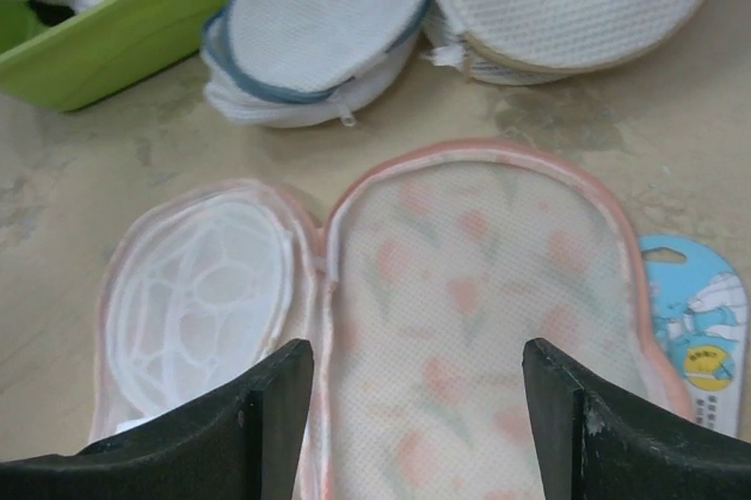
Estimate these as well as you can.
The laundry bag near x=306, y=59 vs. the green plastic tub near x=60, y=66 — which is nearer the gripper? laundry bag
